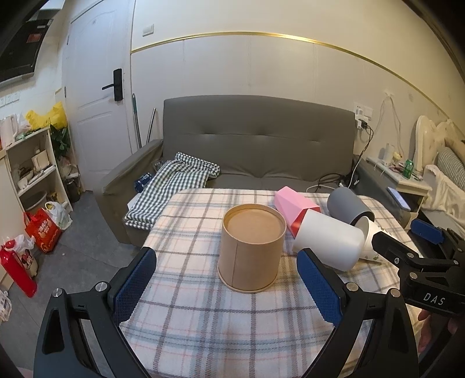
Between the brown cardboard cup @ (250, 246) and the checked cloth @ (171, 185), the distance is 66.9 centimetres.
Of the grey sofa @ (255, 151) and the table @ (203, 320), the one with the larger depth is the grey sofa.
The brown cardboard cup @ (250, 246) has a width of 7.2 centimetres.
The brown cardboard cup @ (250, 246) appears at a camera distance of 17.0 centimetres.
